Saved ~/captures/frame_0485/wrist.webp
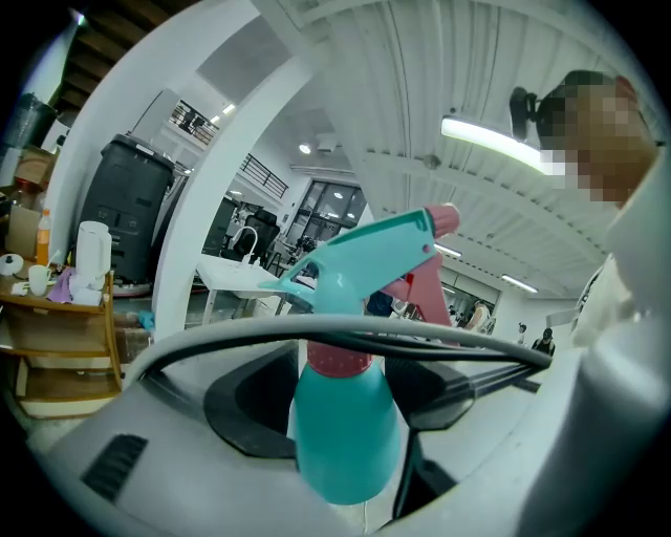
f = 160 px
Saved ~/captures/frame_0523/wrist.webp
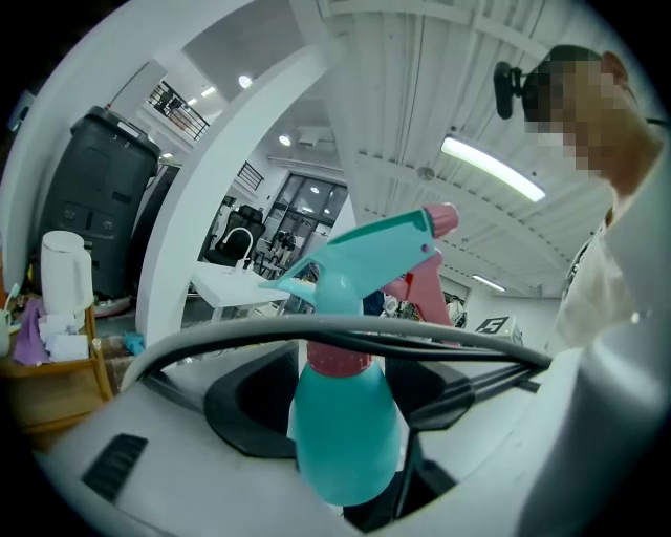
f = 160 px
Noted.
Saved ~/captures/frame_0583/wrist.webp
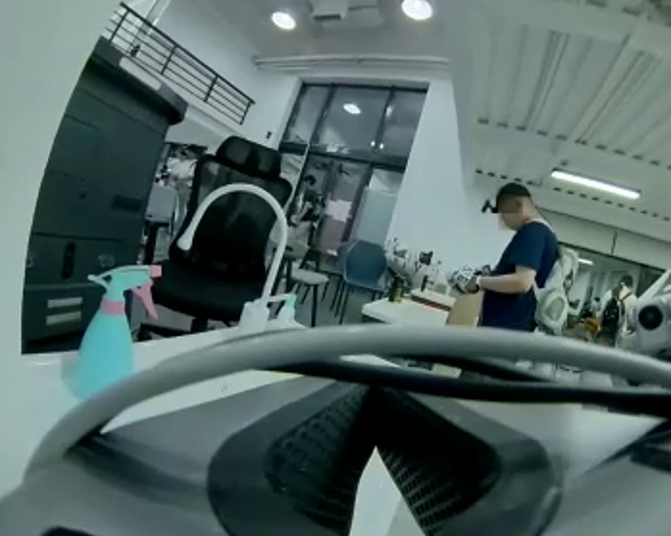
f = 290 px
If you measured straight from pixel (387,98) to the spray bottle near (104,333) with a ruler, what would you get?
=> 6.61 m.
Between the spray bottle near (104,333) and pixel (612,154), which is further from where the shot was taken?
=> Pixel (612,154).
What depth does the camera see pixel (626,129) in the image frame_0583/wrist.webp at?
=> 1.78 m.
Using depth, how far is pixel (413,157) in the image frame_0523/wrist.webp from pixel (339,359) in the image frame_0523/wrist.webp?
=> 2.37 m.
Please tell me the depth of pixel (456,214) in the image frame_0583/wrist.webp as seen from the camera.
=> 4.60 m.
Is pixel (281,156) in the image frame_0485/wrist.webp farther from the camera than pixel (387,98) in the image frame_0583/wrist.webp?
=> Yep.
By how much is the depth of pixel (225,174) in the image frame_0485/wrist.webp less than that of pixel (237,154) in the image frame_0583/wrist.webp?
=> 0.69 m.
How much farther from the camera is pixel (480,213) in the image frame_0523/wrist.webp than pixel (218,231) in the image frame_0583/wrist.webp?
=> 0.37 m.
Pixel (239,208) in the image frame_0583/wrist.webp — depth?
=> 1.44 m.
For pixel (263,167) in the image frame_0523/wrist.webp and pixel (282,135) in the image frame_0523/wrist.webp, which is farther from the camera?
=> Pixel (263,167) in the image frame_0523/wrist.webp.
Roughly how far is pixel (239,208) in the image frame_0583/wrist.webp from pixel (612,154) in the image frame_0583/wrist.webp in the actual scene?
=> 3.77 m.
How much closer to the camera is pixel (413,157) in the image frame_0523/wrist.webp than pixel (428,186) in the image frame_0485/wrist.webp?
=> 0.44 m.
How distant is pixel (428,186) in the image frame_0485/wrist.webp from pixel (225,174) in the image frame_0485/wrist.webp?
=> 2.61 m.
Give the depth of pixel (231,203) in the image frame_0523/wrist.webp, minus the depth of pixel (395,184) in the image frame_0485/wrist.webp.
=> 3.37 m.
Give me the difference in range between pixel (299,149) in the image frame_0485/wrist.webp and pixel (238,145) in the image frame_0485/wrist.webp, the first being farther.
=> 5.24 m.
